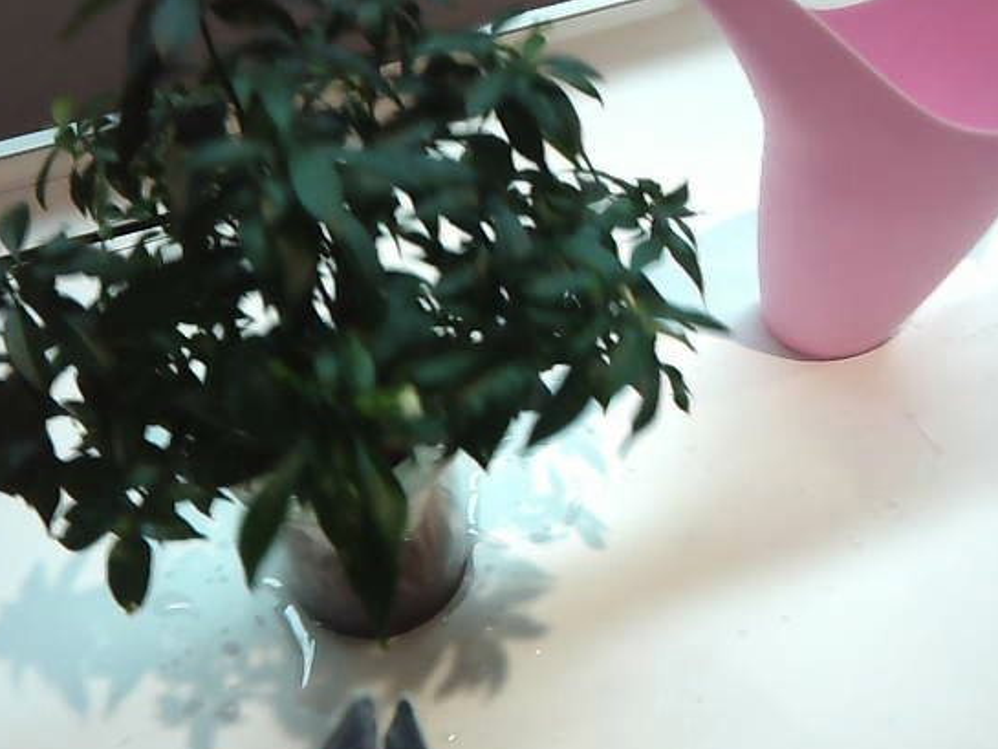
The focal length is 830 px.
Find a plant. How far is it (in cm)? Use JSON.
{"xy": [361, 231], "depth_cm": 17.5}
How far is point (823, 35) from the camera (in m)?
0.34
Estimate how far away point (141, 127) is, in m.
0.20
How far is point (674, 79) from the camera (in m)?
0.72
